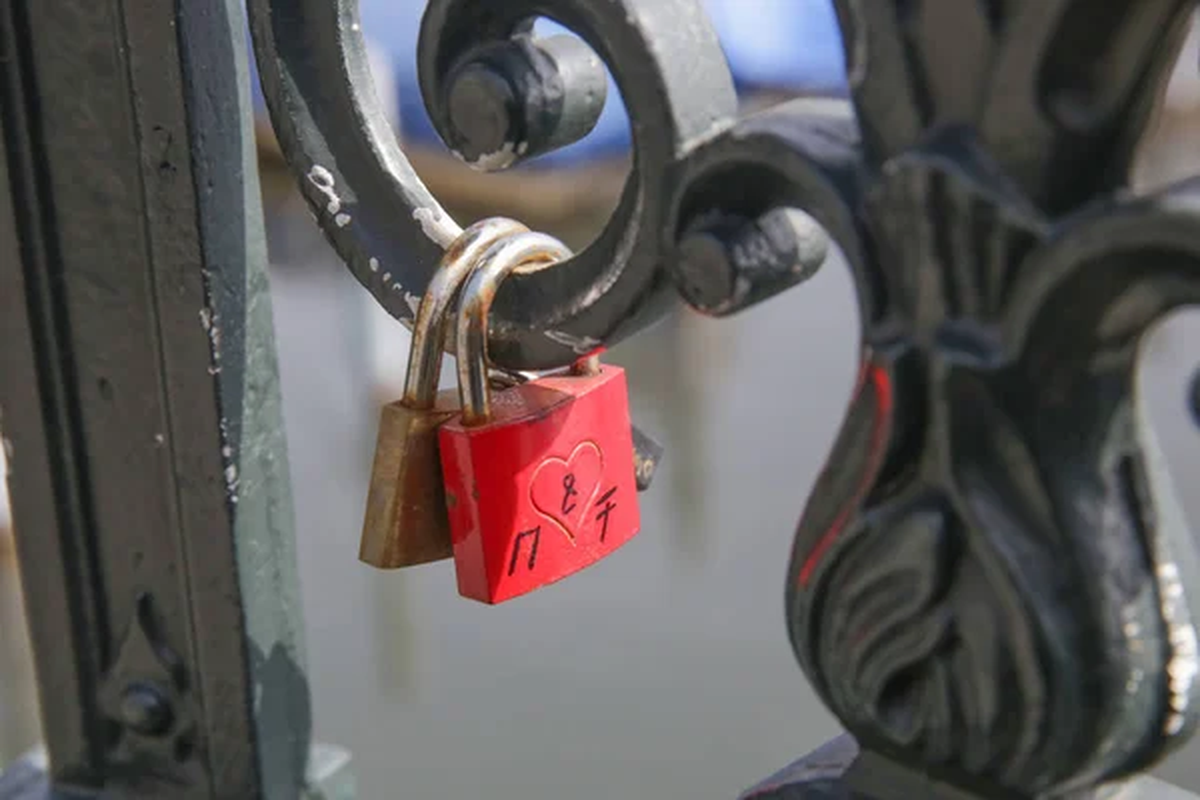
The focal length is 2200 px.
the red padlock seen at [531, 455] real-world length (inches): 2.7
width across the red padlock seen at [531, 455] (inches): 1.4
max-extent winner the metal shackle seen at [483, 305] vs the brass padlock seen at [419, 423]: brass padlock
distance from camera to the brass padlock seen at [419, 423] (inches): 16.9
